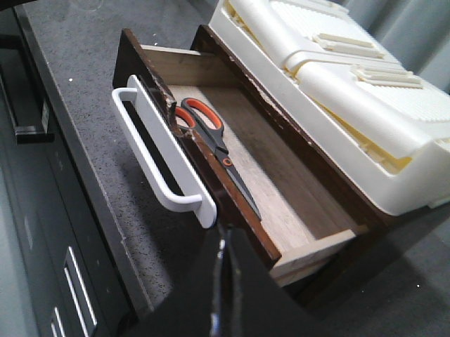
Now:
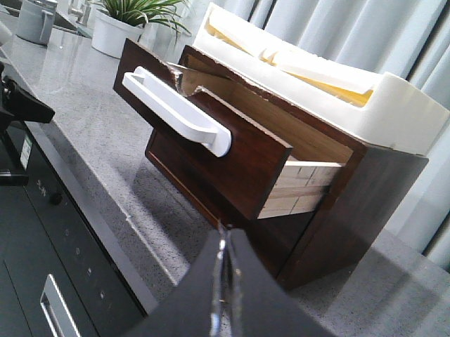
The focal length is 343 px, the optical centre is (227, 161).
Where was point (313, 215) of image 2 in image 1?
[316, 278]
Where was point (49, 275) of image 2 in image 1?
[69, 247]
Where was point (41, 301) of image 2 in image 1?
[64, 266]
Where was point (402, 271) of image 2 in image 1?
[427, 284]
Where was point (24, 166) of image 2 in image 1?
[45, 131]
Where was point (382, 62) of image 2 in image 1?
out of view
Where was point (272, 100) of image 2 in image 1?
[287, 130]
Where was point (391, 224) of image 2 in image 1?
hidden
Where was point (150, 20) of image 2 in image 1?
out of view
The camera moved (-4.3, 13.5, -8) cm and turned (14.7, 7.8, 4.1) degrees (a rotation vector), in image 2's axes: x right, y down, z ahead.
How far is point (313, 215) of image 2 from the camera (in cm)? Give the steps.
Same point in image 1: (316, 278)
Lens distortion: small
With the camera's turn undone = (316, 278) rotated by (-14.7, -7.8, -4.1) degrees = (288, 377)
Shift in y = 377 - 215 = 162 px
Pixels from centre = 377 - 161 = 216 px
Depth = (focal length * move down - pixels from centre * move ahead) / shift = (343 * 13.5 - 216 * (-8)) / 162 = (4630.5 - (-1728)) / 162 = 6358.5 / 162 = 39.2 cm
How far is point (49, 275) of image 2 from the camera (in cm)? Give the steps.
Same point in image 1: (69, 247)
Lens distortion: small
With the camera's turn undone = (69, 247) rotated by (-14.7, -7.8, -4.1) degrees = (-4, 378)
Shift in y = 378 - 275 = 103 px
Pixels from centre = 378 - 161 = 217 px
Depth = (focal length * move down - pixels from centre * move ahead) / shift = (343 * 13.5 - 217 * (-8)) / 103 = (4630.5 - (-1736)) / 103 = 6366.5 / 103 = 61.8 cm
